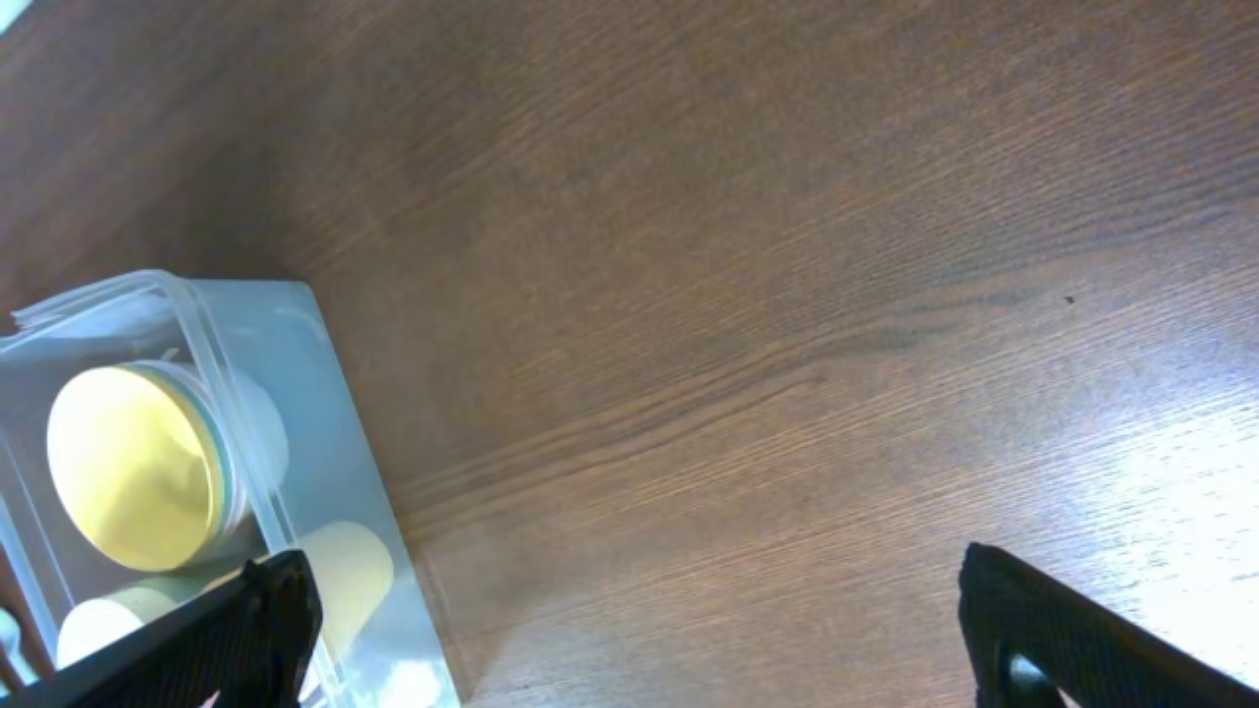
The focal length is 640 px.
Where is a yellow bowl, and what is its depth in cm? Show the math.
Location: (132, 453)
Edges: (111, 369), (162, 569)
Span in the image = sqrt((162 - 111)^2 + (569 - 369)^2) = 206 px
Real span: about 11.6 cm
Distance = focal length * real span / span in the image = 640 * 11.6 / 206 = 36.0 cm
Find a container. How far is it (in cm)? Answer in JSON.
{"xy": [233, 331], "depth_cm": 31.2}
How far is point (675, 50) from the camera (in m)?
0.30
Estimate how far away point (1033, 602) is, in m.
0.08
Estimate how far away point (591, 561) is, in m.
0.36
